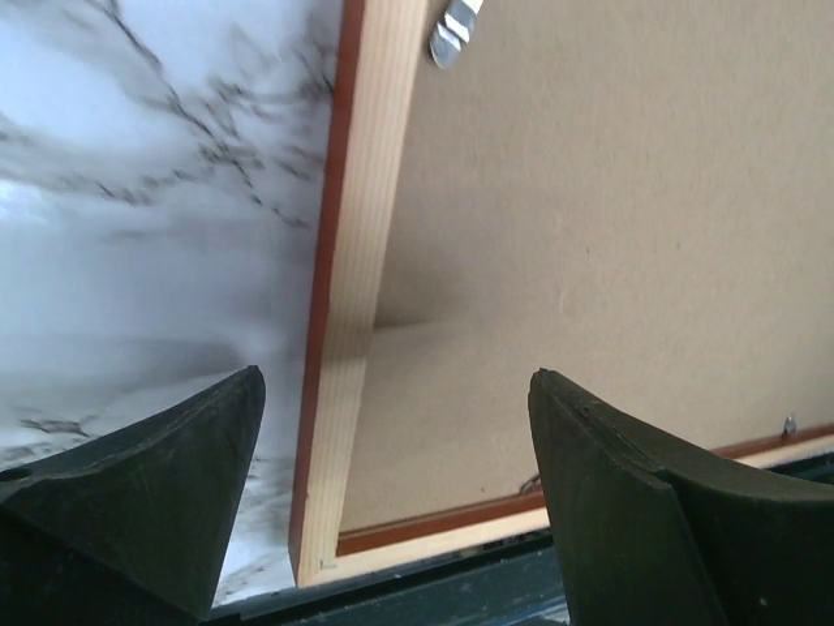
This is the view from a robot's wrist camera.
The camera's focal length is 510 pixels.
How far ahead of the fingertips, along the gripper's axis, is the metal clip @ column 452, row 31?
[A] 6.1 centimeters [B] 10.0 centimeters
A
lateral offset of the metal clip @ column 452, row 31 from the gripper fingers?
Right by 1.5 centimeters
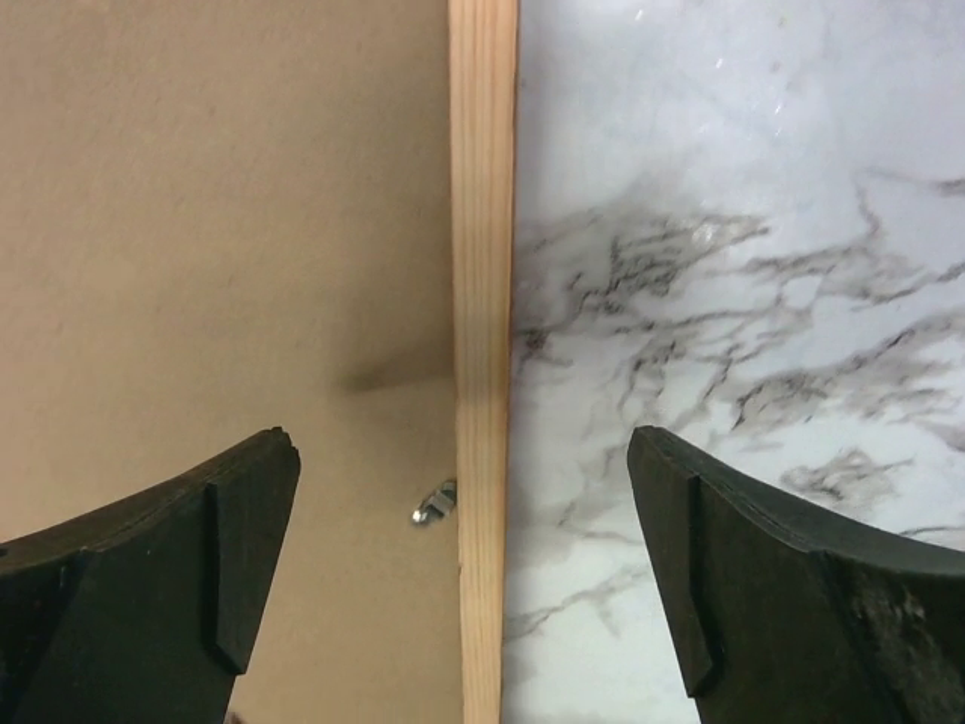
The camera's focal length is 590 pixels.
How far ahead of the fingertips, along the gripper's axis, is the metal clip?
0.8 centimeters
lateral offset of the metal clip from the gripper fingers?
Left by 1.0 centimeters
